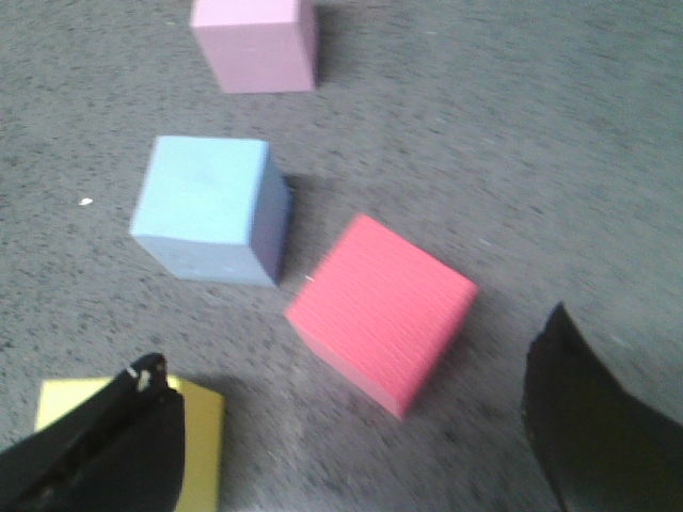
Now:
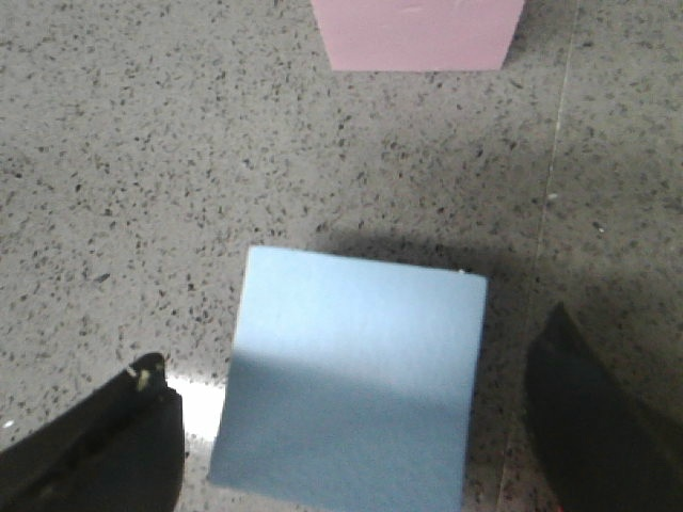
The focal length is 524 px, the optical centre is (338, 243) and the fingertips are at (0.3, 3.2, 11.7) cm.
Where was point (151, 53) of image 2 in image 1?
[123, 89]
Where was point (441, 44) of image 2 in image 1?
[275, 72]
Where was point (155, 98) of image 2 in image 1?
[123, 110]
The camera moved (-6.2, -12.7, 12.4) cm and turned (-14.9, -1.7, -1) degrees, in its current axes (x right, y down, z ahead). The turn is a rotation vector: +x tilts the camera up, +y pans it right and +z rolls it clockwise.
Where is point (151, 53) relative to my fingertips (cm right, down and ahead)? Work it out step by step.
In image 1: (123, 89)
Lens distortion: small
With the camera's turn undone = (123, 89) rotated by (14.9, 1.7, 1) degrees = (120, -76)
Disparity in y = -76 - 53 = -129 px
Pixels from centre = -76 - 243 = -319 px
Depth = (focal length · move down - pixels from centre · move ahead) / disparity = (524 · (-12.7) - (-319) · 12.4) / (-129) = (-6654.8 - (-3955.6)) / (-129) = -2699.2 / (-129) = 20.9 cm
Right of the camera = (x - centre x) · depth / focal length = (151 - 338) · 20.9 / 524 = -7.5 cm
Down from the camera = (y - centre y) · depth / focal length = (53 - 243) · 20.9 / 524 = -7.6 cm
Offset = (right, down, depth) - fingertips = (-7.5, -7.6, 20.9) - (0.3, 3.2, 11.7) = (-7.8, -10.8, 9.2) cm
Between the fingers? no
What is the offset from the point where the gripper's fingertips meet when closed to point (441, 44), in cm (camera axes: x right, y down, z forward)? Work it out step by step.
In image 1: (275, 72)
Lens distortion: small
With the camera's turn undone = (275, 72) rotated by (14.9, 1.7, 1) degrees = (288, -97)
Disparity in x = 288 - 441 = -153 px
Pixels from centre = 288 - 338 = -50 px
Depth = (focal length · move right - pixels from centre · move ahead) / disparity = (524 · (-6.2) - (-50) · 12.4) / (-153) = (-3248.8 - (-620)) / (-153) = -2628.8 / (-153) = 17.2 cm
Right of the camera = (x - centre x) · depth / focal length = (441 - 338) · 17.2 / 524 = 3.4 cm
Down from the camera = (y - centre y) · depth / focal length = (44 - 243) · 17.2 / 524 = -6.5 cm
Offset = (right, down, depth) - fingertips = (3.4, -6.5, 17.2) - (0.3, 3.2, 11.7) = (3.1, -9.7, 5.5) cm
Between the fingers? no
